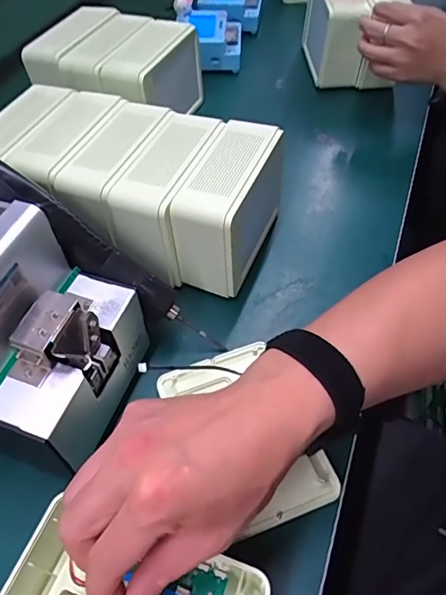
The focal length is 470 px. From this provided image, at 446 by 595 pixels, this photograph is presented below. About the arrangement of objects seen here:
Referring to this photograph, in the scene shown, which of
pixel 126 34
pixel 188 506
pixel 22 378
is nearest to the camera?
pixel 188 506

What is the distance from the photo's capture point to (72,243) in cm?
36.1

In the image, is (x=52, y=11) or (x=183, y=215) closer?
(x=183, y=215)

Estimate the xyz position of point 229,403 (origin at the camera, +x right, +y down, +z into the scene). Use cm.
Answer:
(0.4, 5.7, 25.4)

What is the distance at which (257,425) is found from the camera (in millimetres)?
244

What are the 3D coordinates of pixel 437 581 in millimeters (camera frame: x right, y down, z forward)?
(183, 243, 405)

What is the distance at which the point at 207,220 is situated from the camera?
373 mm

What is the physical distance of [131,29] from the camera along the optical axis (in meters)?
0.60

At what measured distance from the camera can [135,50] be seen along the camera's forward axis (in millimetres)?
618

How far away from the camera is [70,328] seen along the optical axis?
316 millimetres

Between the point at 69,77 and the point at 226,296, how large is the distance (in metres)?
0.31

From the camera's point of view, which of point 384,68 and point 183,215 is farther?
point 384,68

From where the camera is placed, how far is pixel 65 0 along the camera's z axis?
3.662 feet

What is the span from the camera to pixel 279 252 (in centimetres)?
48.0

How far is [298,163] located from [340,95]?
151 mm

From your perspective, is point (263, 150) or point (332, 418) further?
point (263, 150)

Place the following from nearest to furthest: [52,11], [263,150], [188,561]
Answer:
1. [188,561]
2. [263,150]
3. [52,11]

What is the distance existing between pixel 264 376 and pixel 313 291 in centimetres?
20.2

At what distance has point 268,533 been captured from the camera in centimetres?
32.5

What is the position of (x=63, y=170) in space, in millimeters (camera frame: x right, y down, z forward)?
(-137, -108, 405)

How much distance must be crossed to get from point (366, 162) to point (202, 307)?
30.4cm

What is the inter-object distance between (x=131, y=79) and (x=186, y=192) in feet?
0.66

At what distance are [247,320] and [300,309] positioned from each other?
5.1 cm
